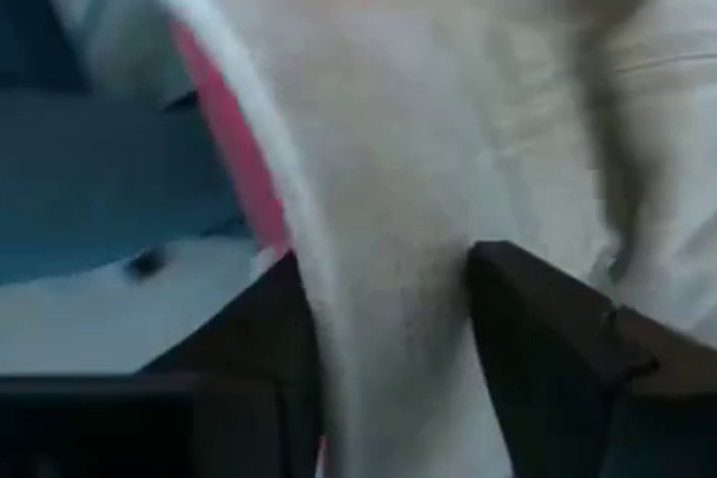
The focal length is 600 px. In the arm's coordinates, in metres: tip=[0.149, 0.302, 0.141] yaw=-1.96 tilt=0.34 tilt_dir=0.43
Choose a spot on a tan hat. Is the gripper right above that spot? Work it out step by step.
Tan hat: pixel (386, 351)
Where the gripper would land: (403, 253)
Gap right in the picture ~ 0.002 m
Gap up in the picture ~ -0.006 m
Picture right, in the arm's axes = (cos(yaw), sin(yaw)) = (cos(-1.96), sin(-1.96)) = (-0.379, -0.925)
Picture up, in the arm's axes = (-sin(yaw), cos(yaw)) = (0.925, -0.379)
Move = gap right * picture right + gap up * picture up = 0.002 * (-0.379, -0.925) + (-0.006) * (0.925, -0.379) = (-0.006, 0.000) m
Goal = tip + move = (0.149, 0.302) + (-0.006, 0.000) = (0.143, 0.302) m
Distance to move = sqrt((-0.006)**2 + 0.000**2) = 0.006 m
Lined up (within 0.02 m)? 0.006 < 0.02, so yes
